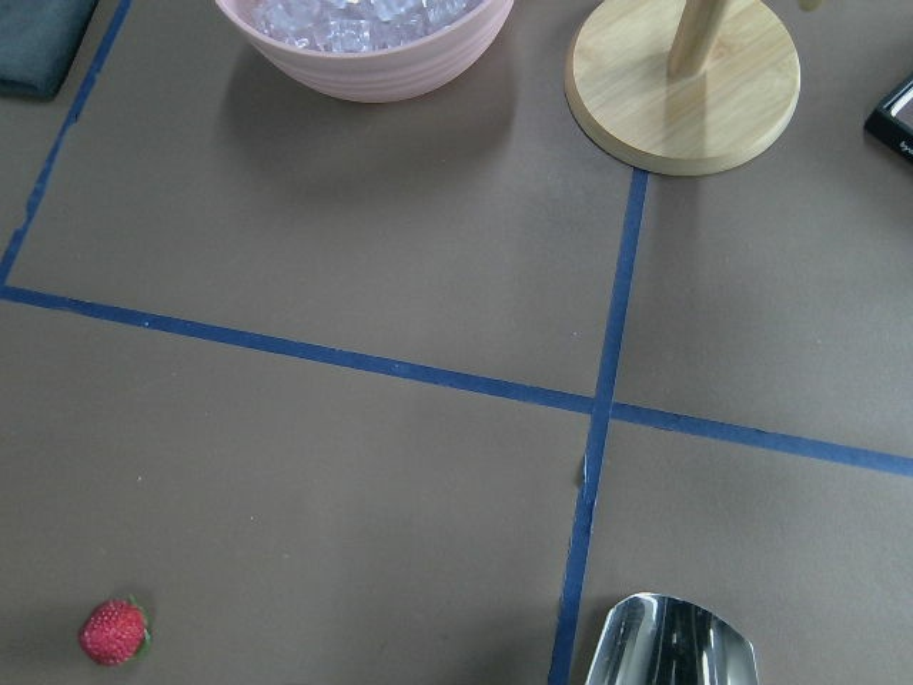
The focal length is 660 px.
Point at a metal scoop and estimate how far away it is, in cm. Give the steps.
Pixel: (658, 641)
Edge pixels: (599, 639), (746, 639)
Apparent size = 746 − 599 = 147 px
Real size ≈ 7.3 cm
Distance from the camera = focal length × real size ÷ apparent size = 660 × 7.3 ÷ 147 = 32.8 cm
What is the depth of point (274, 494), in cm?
38.2
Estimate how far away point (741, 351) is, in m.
0.387
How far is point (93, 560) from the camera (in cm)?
37.9
